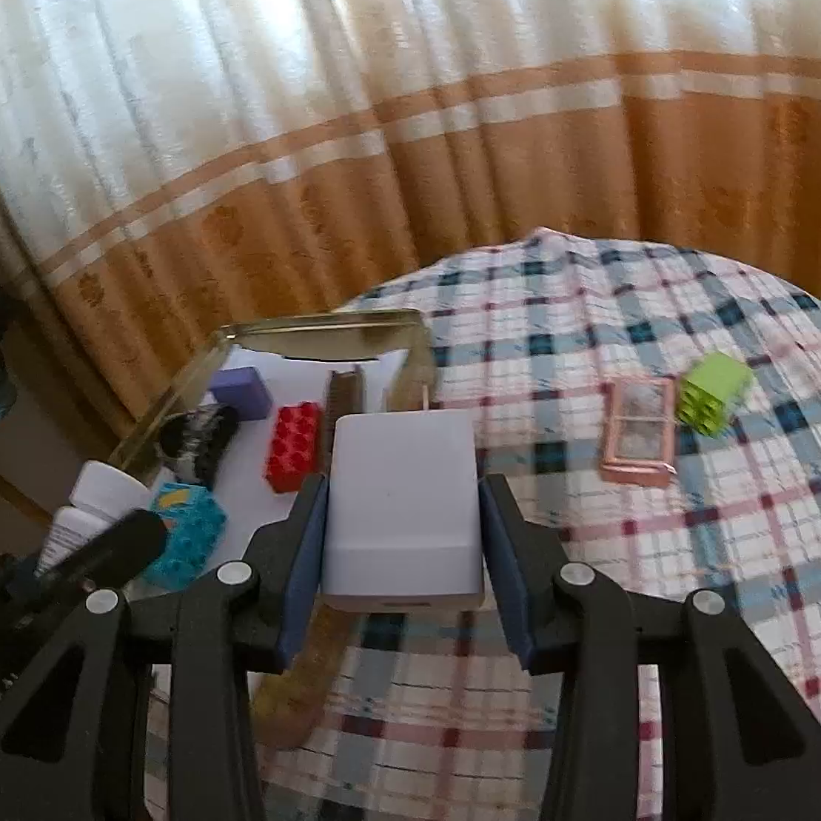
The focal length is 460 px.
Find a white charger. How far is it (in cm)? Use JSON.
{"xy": [402, 545], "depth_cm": 10.0}
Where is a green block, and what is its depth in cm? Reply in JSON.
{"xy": [714, 384], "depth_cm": 21.6}
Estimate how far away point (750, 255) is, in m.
0.574
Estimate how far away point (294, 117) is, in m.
0.578
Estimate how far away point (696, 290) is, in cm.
31.8
